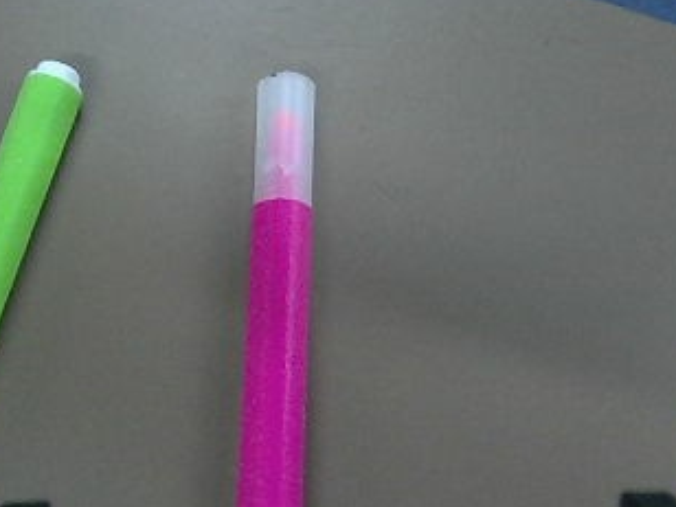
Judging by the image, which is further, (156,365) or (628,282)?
(628,282)

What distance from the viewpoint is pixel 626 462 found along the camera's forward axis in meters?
0.27

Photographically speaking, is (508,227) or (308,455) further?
(508,227)

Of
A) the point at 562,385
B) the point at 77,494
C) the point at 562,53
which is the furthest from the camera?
the point at 562,53

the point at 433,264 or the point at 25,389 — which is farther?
the point at 433,264

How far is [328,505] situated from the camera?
25.7cm

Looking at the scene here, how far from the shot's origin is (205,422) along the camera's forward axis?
25.8 cm

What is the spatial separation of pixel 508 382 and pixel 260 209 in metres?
0.08

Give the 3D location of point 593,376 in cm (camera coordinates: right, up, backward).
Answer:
(6.6, -3.1, -27.4)

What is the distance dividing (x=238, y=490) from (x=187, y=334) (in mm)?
41

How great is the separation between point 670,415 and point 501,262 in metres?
0.06

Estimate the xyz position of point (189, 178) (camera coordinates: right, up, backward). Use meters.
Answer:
(-0.040, 0.020, -0.272)

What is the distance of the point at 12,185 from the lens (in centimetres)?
25.3

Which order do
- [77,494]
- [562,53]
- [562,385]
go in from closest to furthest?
[77,494] → [562,385] → [562,53]

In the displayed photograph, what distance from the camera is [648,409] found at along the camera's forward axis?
0.27m

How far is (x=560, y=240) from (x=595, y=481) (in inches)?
2.45

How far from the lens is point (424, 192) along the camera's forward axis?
28.0cm

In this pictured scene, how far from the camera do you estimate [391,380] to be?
0.27m

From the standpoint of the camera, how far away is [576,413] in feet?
0.89

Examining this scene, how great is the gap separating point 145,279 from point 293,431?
54mm

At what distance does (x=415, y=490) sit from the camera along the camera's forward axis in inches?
10.27

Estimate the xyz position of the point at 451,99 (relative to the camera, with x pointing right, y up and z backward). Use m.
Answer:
(0.032, 0.043, -0.287)

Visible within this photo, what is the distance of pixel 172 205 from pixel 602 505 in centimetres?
13.3
